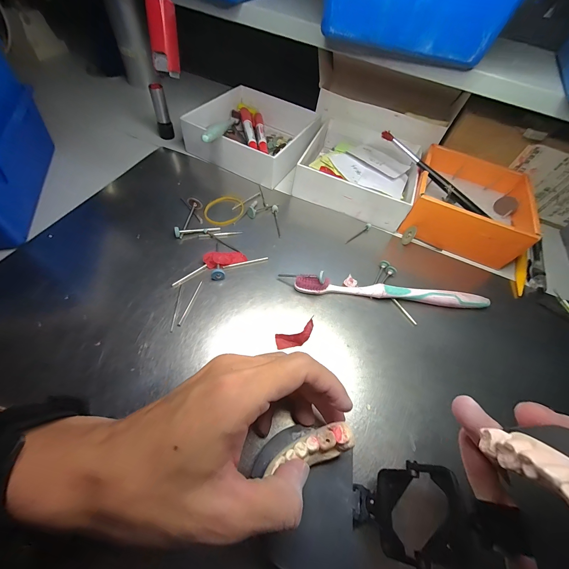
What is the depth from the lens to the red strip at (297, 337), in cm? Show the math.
Edges: (275, 343), (313, 327)
True size across the view ≈ 3.3 cm
Size in pixels = √((313 - 275)² + (343 - 327)²) = 41 px
Focal length ≈ 260 px
Distance = focal length · true size / size in pixels = 260 · 3.3 / 41 = 20.9 cm
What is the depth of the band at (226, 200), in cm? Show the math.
Edges: (203, 211), (244, 211)
True size across the view ≈ 4.5 cm
Size in pixels = 244 - 203 = 41 px
Distance = focal length · true size / size in pixels = 260 · 4.5 / 41 = 28.5 cm
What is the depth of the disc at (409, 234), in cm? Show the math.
Edges: (415, 226), (402, 244)
True size across the view ≈ 2.5 cm
Size in pixels = √((415 - 402)² + (244 - 226)²) = 22 px
Distance = focal length · true size / size in pixels = 260 · 2.5 / 22 = 29.5 cm
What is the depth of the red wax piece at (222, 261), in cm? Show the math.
Edges: (203, 262), (245, 255)
True size across the view ≈ 4.0 cm
Size in pixels = √((245 - 203)² + (262 - 255)²) = 43 px
Distance = focal length · true size / size in pixels = 260 · 4.0 / 43 = 24.2 cm
